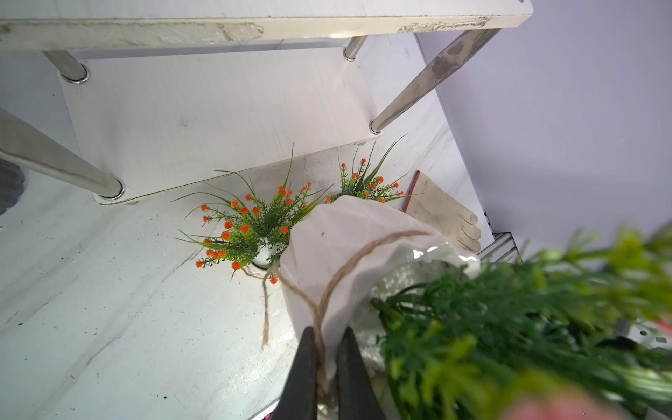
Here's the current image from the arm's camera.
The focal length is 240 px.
The range offset of the point at [312, 161] beyond the point at [396, 28] is 319 mm.
In camera coordinates, the beige glove at [443, 214] has a depth of 615 mm.
The point at [542, 65] has a depth from the camera of 532 mm.
Measured from the camera, the point at [125, 18] is 107 mm away.
The point at [89, 182] lies at roughly 262 mm from the camera.
The distance separating the point at [312, 161] and the point at [89, 182] is roughly 346 mm.
Straight-line distance, the point at [396, 28] to the beige glove at [443, 214]: 511 mm.
Measured from the camera, the point at [235, 84] is 409 mm away.
